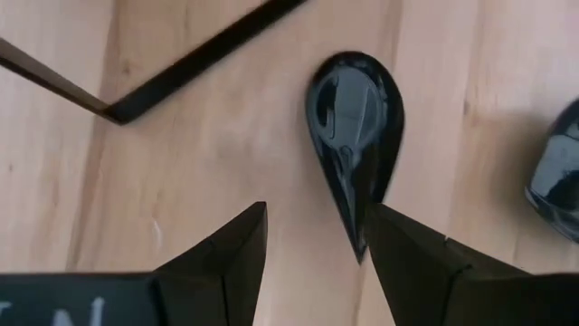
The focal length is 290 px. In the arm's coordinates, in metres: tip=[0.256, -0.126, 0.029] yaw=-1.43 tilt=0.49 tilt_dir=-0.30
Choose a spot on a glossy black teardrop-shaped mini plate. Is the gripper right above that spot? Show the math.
Glossy black teardrop-shaped mini plate: at (355, 109)
Where the gripper would land: (296, 211)
Error right in the image ≈ 0.024 m
Error up in the image ≈ 0.049 m
Image right, in the arm's axes = (cos(yaw), sin(yaw)) = (cos(-1.43), sin(-1.43)) = (0.140, -0.990)
Image up, in the arm's axes = (-sin(yaw), cos(yaw)) = (0.990, 0.140)
Move = error right · image right + error up · image up = 0.024 · (0.140, -0.990) + 0.049 · (0.990, 0.140) = (0.052, -0.017) m
Target = tip + move = (0.256, -0.126) + (0.052, -0.017) = (0.308, -0.143) m
Length of the move = √(0.052² + (-0.017)²) = 0.055 m
Lined up (within 0.02 m)? 0.055 ≥ 0.02, so no
